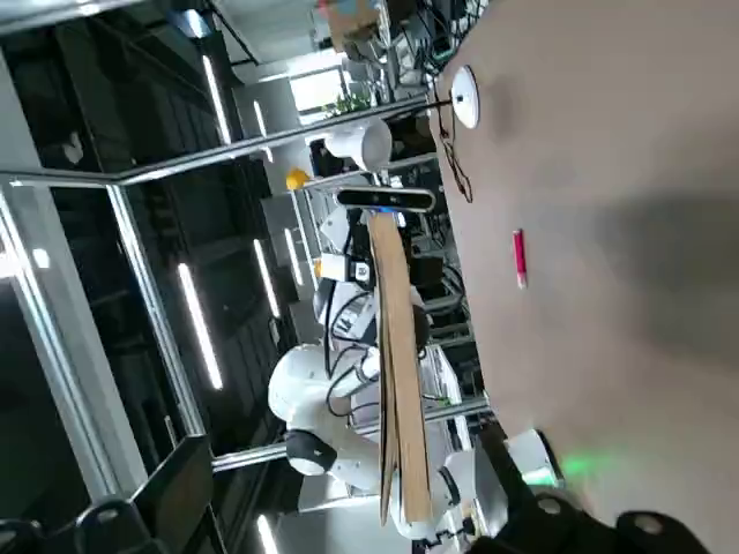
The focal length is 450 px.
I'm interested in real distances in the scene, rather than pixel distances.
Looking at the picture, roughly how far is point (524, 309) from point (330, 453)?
0.53 metres

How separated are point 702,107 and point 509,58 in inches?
18.39

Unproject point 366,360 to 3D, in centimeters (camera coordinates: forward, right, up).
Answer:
(75.0, -0.7, -13.7)

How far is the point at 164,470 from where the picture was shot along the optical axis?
0.12m

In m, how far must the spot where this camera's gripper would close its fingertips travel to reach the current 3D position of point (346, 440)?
0.86

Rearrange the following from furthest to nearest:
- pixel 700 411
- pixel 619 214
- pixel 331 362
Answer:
pixel 331 362 > pixel 619 214 > pixel 700 411

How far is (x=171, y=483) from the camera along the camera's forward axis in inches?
4.38

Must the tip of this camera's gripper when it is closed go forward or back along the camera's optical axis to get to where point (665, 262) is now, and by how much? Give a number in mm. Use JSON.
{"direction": "forward", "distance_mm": 320}

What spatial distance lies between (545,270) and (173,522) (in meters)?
0.81

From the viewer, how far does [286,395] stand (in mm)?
860

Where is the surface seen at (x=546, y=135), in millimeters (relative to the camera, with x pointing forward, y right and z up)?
(697, 275, 225)

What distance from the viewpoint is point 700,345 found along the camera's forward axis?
1.471 ft

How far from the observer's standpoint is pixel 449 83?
1.25m

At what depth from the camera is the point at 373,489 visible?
3.353 feet

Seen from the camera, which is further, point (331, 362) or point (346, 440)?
point (346, 440)

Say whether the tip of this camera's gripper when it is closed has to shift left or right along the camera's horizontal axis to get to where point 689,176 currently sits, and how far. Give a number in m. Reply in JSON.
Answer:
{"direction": "right", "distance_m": 0.304}

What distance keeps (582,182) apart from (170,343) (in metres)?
1.55

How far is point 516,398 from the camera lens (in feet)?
4.21

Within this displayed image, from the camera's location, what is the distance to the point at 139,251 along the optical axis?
5.306 feet

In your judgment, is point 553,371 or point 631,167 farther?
point 553,371

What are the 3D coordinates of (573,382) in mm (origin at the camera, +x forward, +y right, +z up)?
(814, 370, -190)

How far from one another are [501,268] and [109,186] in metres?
1.36

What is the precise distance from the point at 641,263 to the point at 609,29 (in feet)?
0.86

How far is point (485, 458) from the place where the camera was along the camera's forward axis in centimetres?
12.2

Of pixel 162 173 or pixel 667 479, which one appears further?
pixel 162 173

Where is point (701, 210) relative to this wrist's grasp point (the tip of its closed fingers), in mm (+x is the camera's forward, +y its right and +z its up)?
(252, 313, 118)

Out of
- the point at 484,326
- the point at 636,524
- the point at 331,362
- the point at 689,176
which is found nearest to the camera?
the point at 636,524
